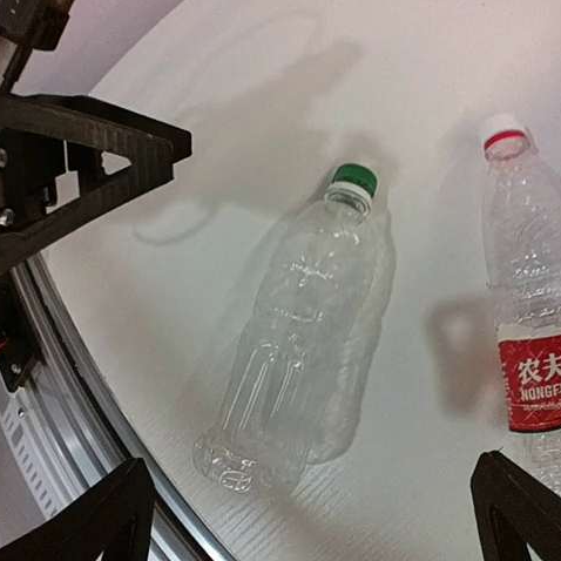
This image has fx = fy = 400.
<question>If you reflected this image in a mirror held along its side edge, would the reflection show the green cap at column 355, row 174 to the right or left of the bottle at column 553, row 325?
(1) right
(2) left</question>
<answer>1</answer>
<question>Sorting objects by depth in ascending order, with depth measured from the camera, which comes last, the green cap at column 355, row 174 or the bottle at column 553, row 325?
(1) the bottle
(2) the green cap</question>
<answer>2</answer>
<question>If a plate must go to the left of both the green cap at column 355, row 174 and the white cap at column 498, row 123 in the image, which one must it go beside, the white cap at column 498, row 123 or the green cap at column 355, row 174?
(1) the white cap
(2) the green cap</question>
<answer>2</answer>
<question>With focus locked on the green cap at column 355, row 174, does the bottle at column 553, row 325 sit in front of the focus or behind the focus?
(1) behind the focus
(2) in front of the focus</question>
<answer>2</answer>
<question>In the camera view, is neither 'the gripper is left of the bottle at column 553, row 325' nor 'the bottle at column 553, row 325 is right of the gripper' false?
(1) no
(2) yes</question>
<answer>2</answer>
